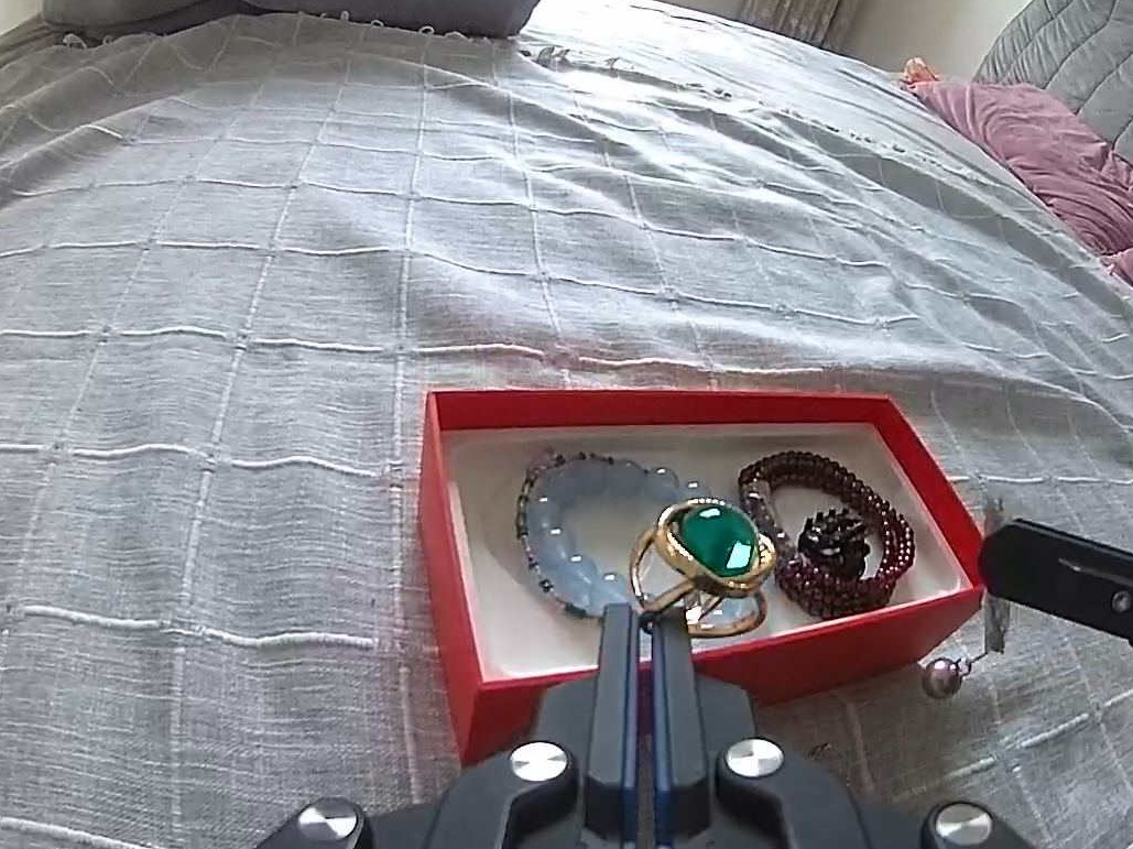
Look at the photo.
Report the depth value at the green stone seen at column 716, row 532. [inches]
Around 5.4 inches.
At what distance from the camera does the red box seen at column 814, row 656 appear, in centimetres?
Around 18.2 centimetres.
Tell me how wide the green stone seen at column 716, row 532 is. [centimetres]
Around 1.7 centimetres.
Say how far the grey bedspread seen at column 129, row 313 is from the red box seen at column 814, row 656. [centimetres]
Around 31.2 centimetres.
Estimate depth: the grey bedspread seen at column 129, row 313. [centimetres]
Around 23.8 centimetres.
